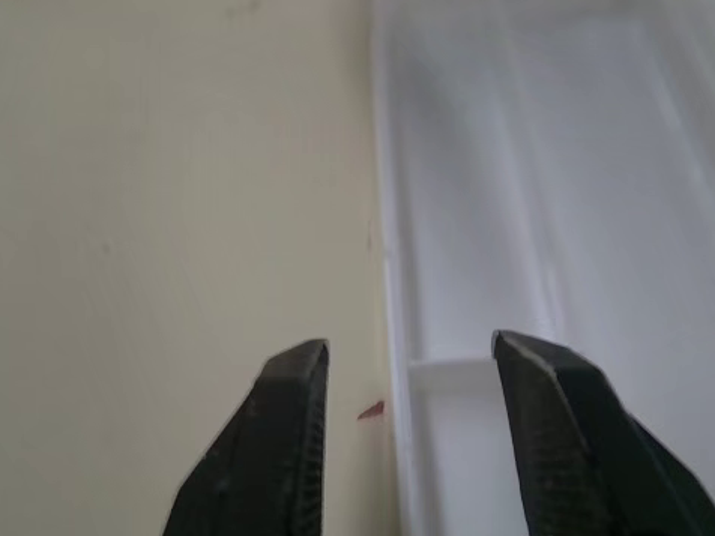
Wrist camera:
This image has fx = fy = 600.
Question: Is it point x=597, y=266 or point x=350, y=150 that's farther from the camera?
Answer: Point x=350, y=150 is further away.

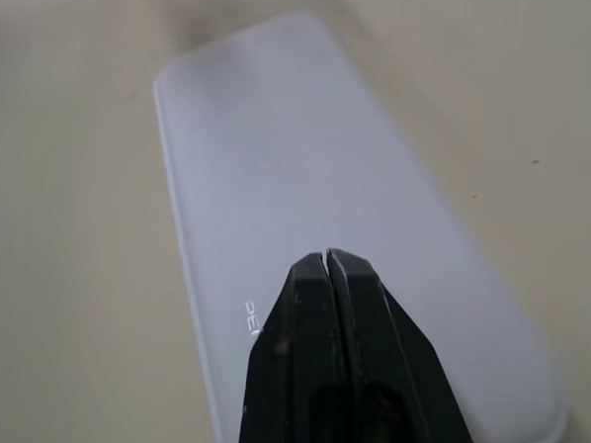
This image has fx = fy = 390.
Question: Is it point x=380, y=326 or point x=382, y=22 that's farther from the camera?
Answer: Point x=382, y=22 is further away.

